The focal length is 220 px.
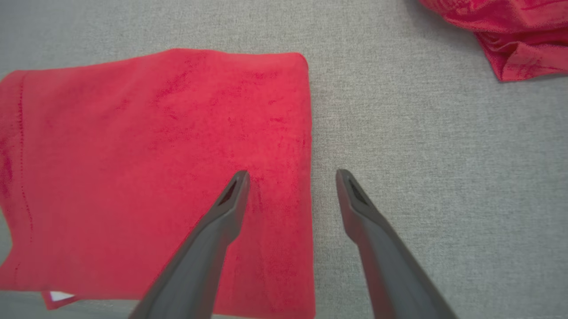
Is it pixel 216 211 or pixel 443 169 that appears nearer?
pixel 216 211

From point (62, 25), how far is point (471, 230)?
0.413 meters

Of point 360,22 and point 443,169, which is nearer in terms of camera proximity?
point 443,169

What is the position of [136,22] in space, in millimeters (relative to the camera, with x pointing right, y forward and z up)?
(-139, 202, 130)

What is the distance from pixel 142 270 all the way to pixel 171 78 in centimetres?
11.7

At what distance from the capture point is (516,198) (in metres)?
0.134

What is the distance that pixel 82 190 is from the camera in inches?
5.33

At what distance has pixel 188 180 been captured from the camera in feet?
0.423

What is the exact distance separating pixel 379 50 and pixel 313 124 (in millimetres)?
77

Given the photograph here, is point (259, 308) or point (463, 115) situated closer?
point (259, 308)

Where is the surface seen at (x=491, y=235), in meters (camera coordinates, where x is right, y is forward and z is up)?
(0.133, 0.134, -0.049)

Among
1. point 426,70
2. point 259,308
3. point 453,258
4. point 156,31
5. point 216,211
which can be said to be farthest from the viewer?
point 156,31

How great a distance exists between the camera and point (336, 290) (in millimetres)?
143

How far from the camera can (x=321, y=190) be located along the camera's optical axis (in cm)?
14.8

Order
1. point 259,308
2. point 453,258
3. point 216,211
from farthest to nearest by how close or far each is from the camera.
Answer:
1. point 453,258
2. point 259,308
3. point 216,211

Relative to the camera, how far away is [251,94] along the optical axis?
0.134 metres

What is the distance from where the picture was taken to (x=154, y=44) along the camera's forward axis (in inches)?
7.51

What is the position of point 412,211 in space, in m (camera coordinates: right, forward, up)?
(0.084, 0.141, -0.034)

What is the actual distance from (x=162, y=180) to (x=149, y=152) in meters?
0.019

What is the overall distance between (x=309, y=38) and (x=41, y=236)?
23.5cm

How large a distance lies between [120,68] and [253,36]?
0.327ft

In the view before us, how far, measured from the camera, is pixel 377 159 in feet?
0.484

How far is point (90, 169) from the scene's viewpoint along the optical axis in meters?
0.136
